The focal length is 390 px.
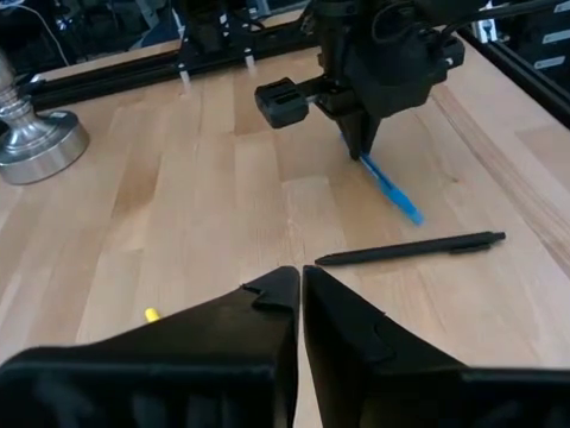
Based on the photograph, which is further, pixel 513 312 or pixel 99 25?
pixel 99 25

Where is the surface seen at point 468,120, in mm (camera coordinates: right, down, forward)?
(194, -99, 428)

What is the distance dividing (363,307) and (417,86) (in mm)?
262

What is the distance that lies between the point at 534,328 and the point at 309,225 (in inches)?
7.08

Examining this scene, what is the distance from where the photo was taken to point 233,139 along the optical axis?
0.472m

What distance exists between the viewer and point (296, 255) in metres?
0.333

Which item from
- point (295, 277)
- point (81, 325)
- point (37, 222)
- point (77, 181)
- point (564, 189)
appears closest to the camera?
point (295, 277)

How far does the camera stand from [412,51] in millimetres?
300

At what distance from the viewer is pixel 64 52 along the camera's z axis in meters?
1.941

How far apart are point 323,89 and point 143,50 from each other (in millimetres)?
505

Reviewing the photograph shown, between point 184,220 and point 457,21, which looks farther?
point 184,220

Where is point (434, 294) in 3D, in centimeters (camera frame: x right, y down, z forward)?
(10.8, 5.9, 29.0)

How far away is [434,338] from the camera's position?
26.7cm

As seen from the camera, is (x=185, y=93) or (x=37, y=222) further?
(x=185, y=93)

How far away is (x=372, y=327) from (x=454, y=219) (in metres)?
0.293

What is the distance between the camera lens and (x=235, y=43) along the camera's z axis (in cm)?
61.5

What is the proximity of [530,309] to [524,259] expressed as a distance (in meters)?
0.043

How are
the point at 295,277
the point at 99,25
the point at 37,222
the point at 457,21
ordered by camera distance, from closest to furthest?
the point at 295,277
the point at 457,21
the point at 37,222
the point at 99,25

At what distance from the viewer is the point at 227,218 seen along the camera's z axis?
37.6 centimetres

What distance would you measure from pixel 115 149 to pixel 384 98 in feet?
1.179

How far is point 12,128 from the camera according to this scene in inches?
18.64

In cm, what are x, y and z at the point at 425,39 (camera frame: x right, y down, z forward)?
(10.7, -13.3, 30.4)

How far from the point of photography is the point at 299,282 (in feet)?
0.313
